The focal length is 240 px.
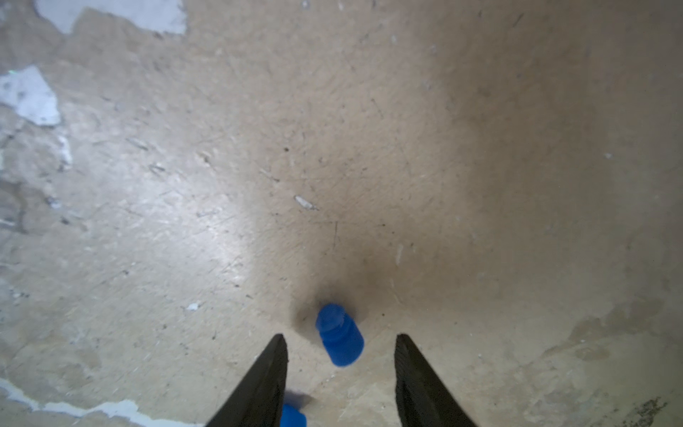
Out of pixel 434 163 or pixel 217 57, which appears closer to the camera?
pixel 217 57

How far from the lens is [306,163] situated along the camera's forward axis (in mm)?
81

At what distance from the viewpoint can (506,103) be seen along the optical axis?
83 millimetres

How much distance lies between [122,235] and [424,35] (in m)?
0.114

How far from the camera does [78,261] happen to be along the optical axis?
82 millimetres

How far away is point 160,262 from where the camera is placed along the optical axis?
8.6cm

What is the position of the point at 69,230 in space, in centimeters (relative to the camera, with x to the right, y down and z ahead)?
(-8.8, 0.5, 7.8)

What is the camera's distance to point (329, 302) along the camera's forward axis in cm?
10.3

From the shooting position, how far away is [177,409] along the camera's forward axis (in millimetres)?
114

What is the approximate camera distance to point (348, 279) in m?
0.100

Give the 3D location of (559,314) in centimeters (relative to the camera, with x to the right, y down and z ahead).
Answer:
(11.8, 5.1, 12.9)

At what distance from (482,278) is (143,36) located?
0.146 meters

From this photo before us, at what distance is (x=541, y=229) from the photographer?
0.105 meters

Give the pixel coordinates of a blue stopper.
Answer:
[339, 335]

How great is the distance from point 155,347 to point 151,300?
0.076 ft

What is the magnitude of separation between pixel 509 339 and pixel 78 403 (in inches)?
8.20

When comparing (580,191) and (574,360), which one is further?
(574,360)

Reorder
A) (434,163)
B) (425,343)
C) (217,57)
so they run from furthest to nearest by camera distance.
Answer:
(425,343) → (434,163) → (217,57)
